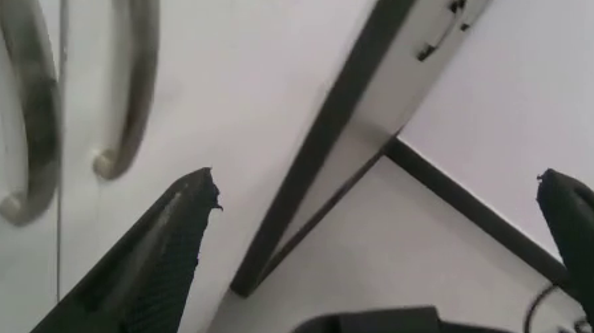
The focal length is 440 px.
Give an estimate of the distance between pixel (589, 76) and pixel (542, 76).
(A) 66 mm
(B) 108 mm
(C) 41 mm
B
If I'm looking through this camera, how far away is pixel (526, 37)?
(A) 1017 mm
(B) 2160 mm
A
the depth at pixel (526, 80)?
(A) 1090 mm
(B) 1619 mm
A
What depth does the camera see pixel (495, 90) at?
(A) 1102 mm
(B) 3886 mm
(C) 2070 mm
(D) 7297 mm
A
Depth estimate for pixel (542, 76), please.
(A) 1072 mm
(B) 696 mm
A
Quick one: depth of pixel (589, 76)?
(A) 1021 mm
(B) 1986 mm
A
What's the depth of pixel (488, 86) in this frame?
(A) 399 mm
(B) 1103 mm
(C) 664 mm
B
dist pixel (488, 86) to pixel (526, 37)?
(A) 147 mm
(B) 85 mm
A
